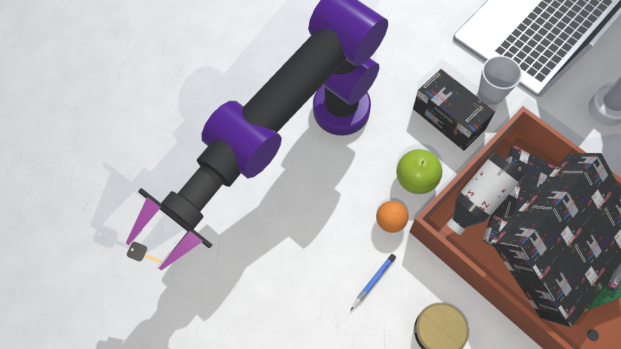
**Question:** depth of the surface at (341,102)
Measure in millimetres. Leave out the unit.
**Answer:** 1047

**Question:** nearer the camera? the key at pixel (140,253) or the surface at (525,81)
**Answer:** key at pixel (140,253)

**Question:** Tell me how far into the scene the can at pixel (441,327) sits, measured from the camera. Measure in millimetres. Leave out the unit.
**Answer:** 943

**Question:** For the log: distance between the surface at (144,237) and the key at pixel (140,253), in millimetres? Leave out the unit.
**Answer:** 224

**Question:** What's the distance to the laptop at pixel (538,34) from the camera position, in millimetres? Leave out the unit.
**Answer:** 1186

